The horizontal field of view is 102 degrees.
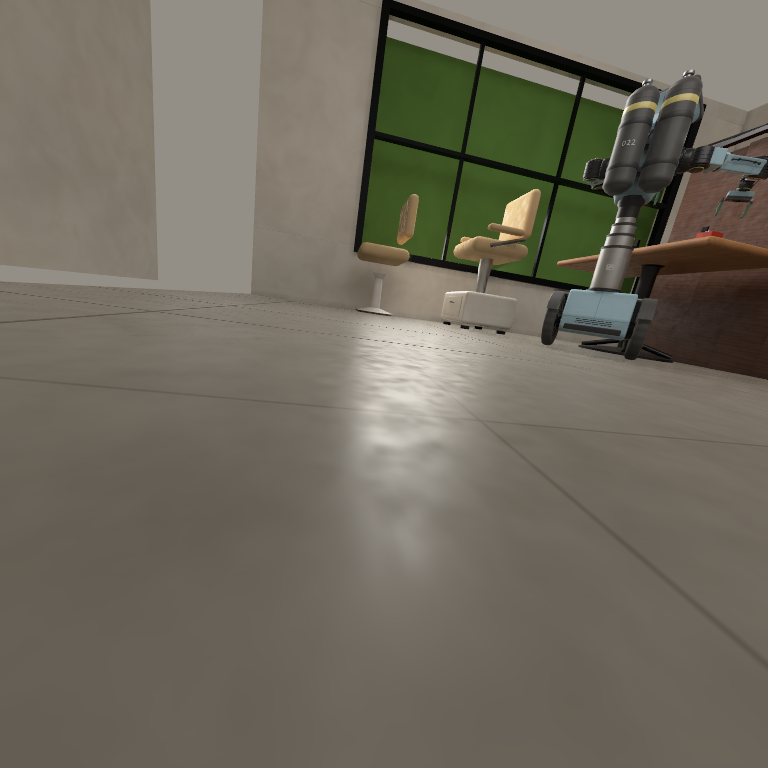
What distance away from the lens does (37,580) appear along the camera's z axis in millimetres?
98

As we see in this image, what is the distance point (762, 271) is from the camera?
2.111 meters

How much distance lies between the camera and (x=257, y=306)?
5.177ft

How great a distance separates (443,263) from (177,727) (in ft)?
13.054

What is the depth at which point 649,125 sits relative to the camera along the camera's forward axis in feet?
5.242

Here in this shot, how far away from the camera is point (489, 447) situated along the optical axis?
25.6 cm

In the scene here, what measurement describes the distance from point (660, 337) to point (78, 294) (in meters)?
3.832

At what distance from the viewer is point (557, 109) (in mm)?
3787

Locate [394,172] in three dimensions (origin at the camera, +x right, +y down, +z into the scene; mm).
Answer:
(125, -2516, 3708)

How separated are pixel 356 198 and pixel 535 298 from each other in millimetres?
2508

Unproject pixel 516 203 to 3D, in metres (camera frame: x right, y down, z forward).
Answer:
(1.218, -1.659, 2.865)

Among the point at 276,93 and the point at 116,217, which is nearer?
the point at 116,217

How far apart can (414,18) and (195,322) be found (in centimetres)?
423.3

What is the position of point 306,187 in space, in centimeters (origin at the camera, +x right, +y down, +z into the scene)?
(-82.4, -208.9, 331.3)

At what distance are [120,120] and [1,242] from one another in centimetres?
162.1

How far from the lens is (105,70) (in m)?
2.417

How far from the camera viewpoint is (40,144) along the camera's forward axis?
197.4 cm

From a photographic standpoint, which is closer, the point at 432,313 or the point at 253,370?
the point at 253,370

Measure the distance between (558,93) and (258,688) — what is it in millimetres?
5537

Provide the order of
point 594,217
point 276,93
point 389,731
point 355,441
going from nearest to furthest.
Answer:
point 389,731, point 355,441, point 276,93, point 594,217

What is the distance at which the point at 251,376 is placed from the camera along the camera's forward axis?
13.90 inches

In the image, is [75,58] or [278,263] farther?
[278,263]

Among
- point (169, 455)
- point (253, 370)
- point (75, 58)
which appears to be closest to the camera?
point (169, 455)
